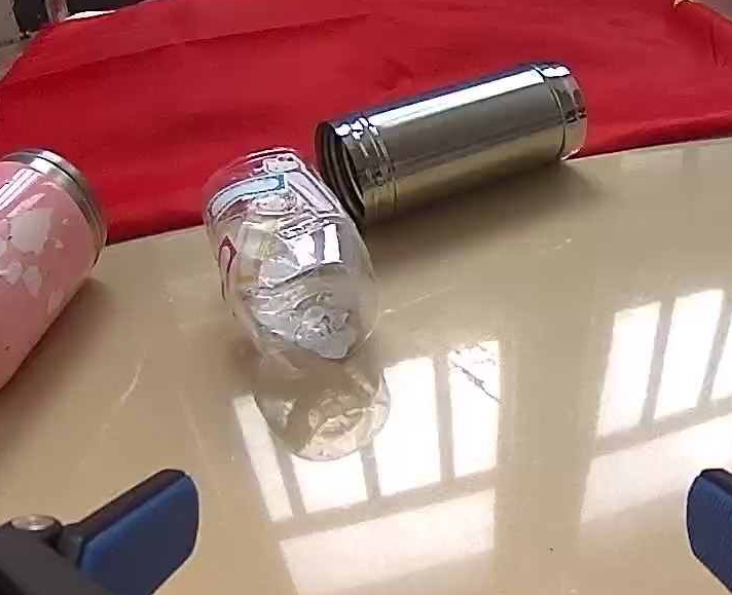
The front-to-back separation from pixel (292, 329) back to pixel (462, 249) is 3.0 inches.
The depth of pixel (415, 244) is 15.8 inches.
Pixel (701, 370) lies at roughly 12.2 inches from the camera.
Relative to the camera, pixel (673, 549) sits at a depth of 9.7 inches.
Pixel (84, 250) sits 14.3 inches from the camera.
Relative to the camera, pixel (570, 414) sits at a depth of 11.9 inches.
Going straight from pixel (701, 370) to pixel (292, 329) covers 7.0 inches.
